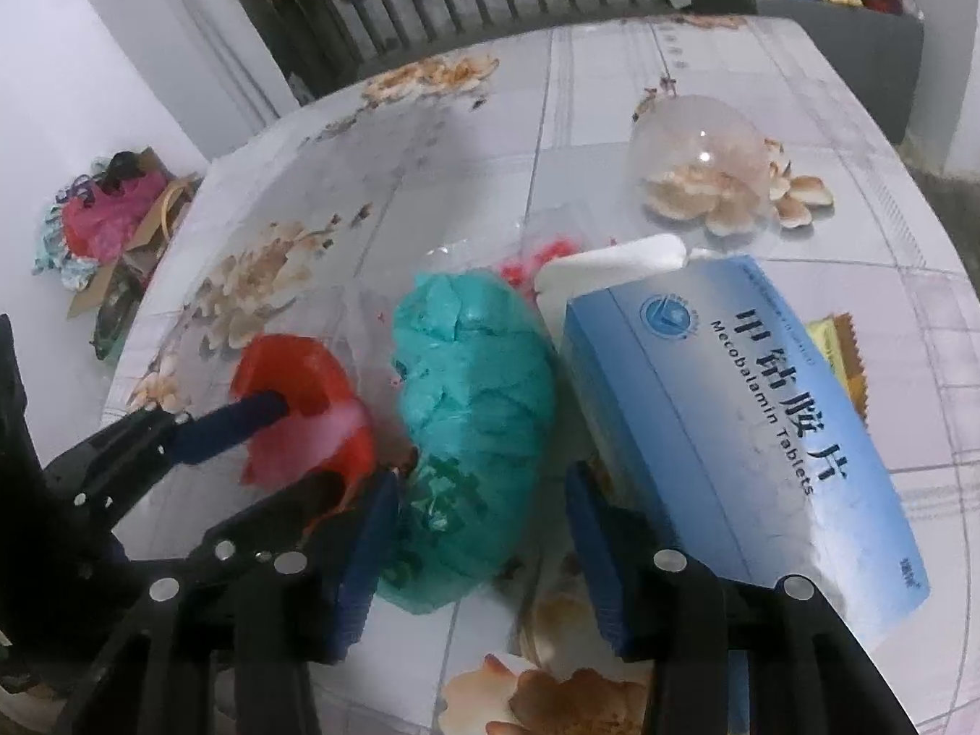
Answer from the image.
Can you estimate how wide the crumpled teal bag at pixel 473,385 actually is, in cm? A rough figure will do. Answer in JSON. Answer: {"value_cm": 4}
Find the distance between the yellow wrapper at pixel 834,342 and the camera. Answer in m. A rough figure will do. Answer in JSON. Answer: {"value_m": 0.14}
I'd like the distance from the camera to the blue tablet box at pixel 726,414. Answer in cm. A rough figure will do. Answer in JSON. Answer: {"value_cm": 10}
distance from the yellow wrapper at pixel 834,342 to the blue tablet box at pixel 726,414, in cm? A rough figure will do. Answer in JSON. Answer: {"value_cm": 9}
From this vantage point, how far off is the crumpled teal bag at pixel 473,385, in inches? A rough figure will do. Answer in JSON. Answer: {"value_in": 5}
